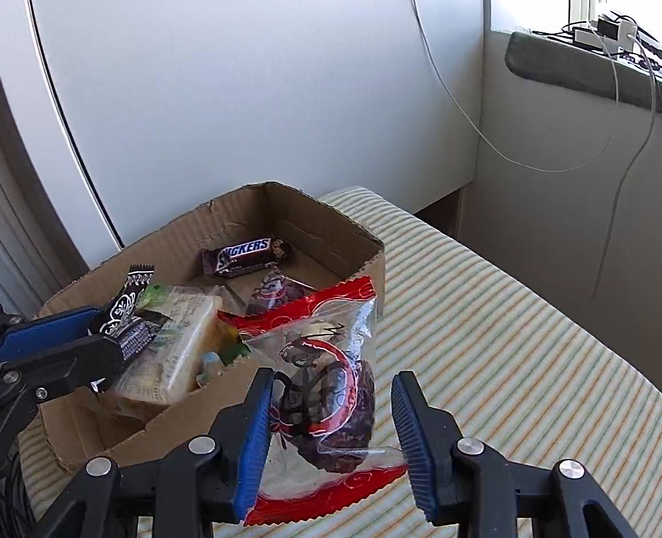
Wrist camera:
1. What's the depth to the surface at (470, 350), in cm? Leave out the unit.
23.5
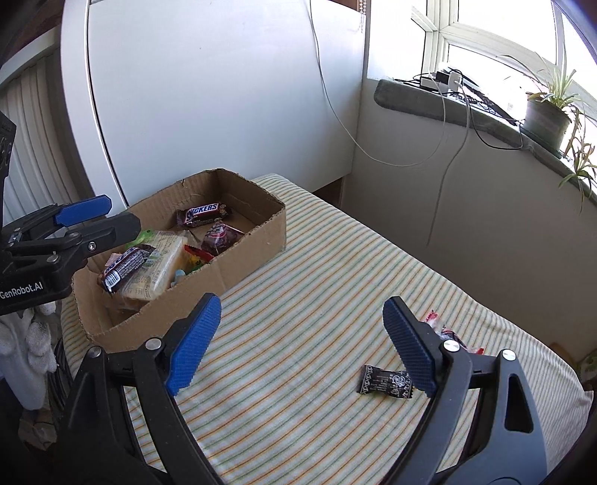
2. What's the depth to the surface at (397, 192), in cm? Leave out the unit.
60.5
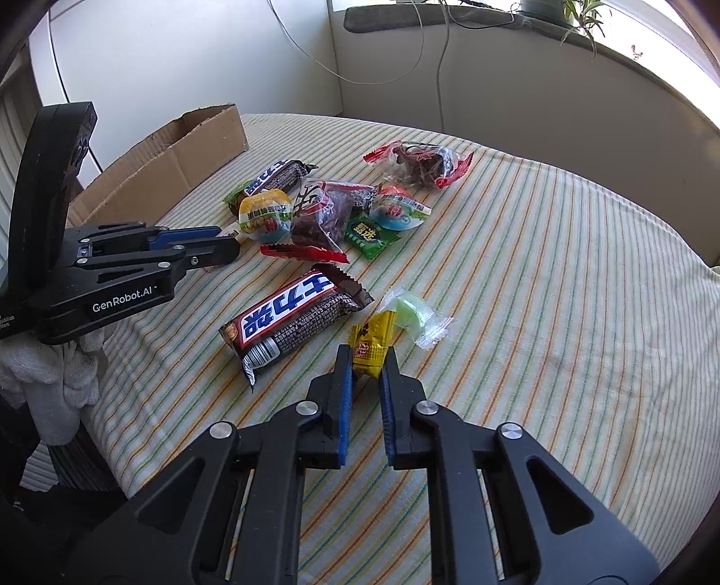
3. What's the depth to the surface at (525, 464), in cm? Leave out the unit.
5.0
